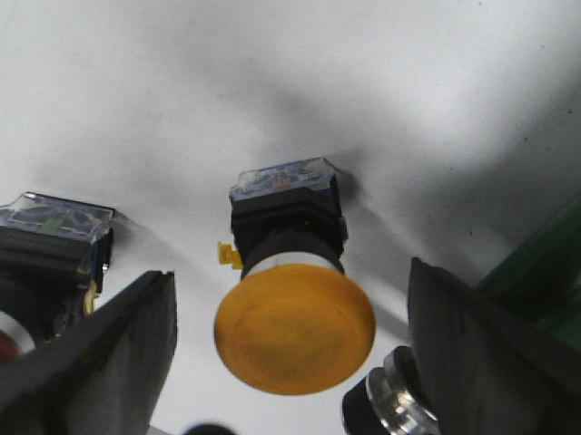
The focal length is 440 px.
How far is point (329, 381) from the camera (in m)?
0.109
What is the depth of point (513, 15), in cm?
14.6
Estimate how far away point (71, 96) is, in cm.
15.2
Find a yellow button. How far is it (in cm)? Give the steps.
Location: (295, 325)
Endpoints: (214, 329), (374, 329)
Size in pixels = 374 − 214 = 160 px
Real size ≈ 3.7 cm
Depth = focal length × real size ÷ size in pixels = 440 × 3.7 ÷ 160 = 10.2 cm
